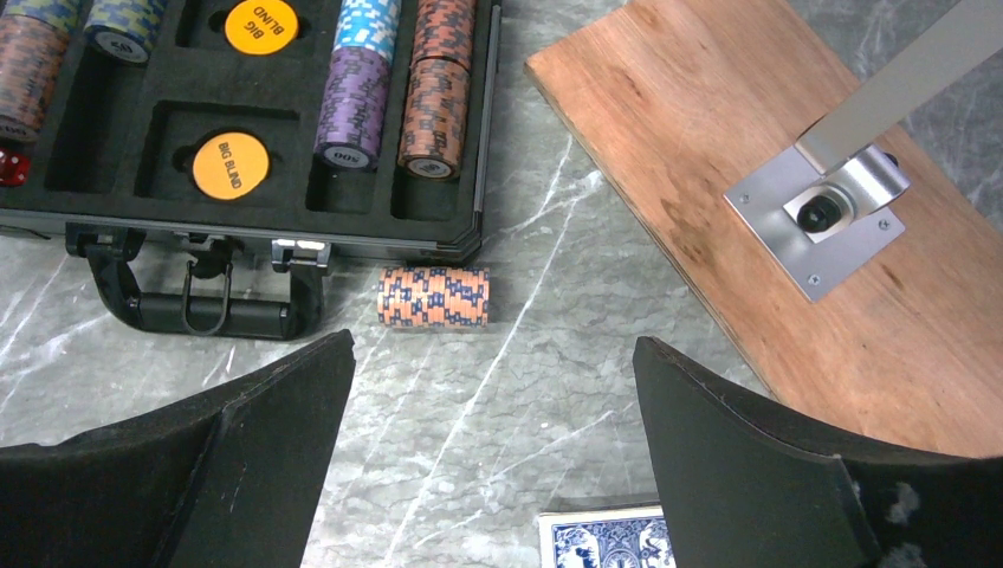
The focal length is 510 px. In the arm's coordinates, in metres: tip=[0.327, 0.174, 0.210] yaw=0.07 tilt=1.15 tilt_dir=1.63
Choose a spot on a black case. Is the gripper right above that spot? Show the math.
Black case: at (109, 194)
Going straight down, the gripper lands at: (493, 393)
Error right in the picture: about -0.232 m
Error up in the picture: about 0.109 m
Picture right, in the arm's axes = (cos(yaw), sin(yaw)) = (cos(0.07), sin(0.07)) = (0.998, 0.070)
Picture up, in the arm's axes = (-sin(yaw), cos(yaw)) = (-0.070, 0.998)
Move = error right * picture right + error up * picture up = -0.232 * (0.998, 0.070) + 0.109 * (-0.070, 0.998) = (-0.239, 0.093) m
New position = tip + move = (0.327, 0.174) + (-0.239, 0.093) = (0.088, 0.267) m
Distance to move = sqrt((-0.239)^2 + 0.093^2) = 0.256 m
Lined up (within 0.02 m)? 0.256 >= 0.02, so no
